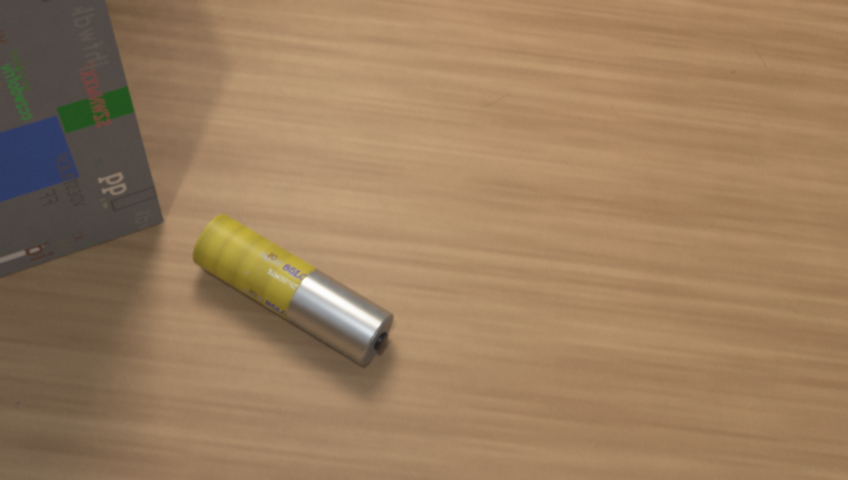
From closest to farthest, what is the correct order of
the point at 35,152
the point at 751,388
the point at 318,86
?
the point at 35,152 < the point at 751,388 < the point at 318,86

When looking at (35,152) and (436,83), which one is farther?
(436,83)

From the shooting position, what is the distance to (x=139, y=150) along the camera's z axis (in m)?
0.255

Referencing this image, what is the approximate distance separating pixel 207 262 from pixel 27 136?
0.054 m

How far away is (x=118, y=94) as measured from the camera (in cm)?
23.5

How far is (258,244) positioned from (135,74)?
73mm

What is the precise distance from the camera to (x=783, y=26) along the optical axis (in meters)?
0.332

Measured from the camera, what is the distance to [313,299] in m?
0.261

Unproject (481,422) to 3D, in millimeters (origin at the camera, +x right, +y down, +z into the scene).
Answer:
(14, 43, 264)

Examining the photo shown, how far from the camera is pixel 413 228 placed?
28.9 cm

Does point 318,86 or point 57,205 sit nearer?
point 57,205

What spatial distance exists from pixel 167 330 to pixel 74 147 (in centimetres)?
5.2

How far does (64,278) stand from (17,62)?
7.5 cm

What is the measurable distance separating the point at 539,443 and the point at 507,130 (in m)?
0.090

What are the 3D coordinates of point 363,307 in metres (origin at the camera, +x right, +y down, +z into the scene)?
(-0.014, 0.016, 0.261)

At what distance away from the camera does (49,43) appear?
0.214m

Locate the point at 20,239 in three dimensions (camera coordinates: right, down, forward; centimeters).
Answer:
(-9.6, 0.0, 26.3)

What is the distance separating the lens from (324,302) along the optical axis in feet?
0.856

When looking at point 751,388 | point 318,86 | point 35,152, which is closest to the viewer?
point 35,152

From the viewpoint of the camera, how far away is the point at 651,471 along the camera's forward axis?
10.27 inches

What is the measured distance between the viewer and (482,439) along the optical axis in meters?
0.262

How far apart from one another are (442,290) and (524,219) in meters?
0.031
